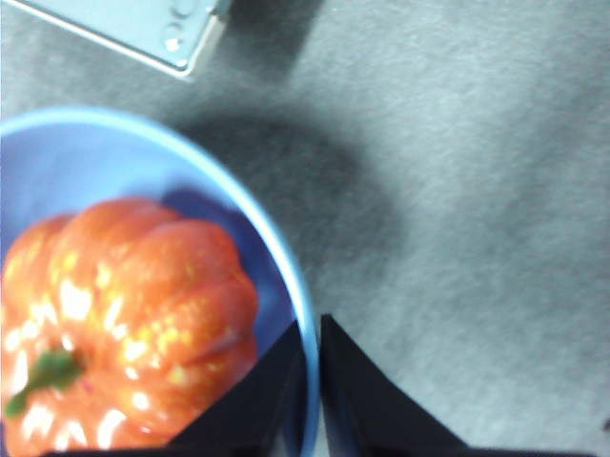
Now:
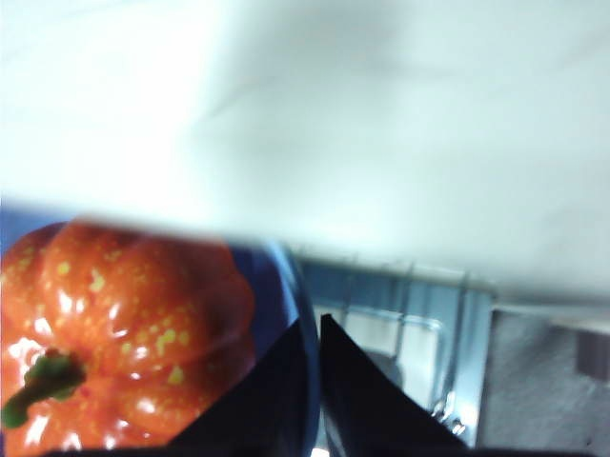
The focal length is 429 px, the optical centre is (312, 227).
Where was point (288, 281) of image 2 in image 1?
moved
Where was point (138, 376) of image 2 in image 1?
moved
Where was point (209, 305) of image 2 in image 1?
on the gripper
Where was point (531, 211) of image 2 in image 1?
out of view
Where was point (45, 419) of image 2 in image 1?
moved
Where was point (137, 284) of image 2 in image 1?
moved
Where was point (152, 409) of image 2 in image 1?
moved
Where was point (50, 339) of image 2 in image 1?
moved
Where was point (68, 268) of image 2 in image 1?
moved
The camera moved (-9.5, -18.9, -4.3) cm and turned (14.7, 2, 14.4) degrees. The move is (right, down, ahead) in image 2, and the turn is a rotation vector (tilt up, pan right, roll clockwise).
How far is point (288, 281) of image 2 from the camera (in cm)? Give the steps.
In image 1: it moved, so can't triangulate
Depth ≈ 12.2 cm
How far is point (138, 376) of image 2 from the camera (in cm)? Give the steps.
In image 1: it moved, so can't triangulate
Depth ≈ 9.7 cm
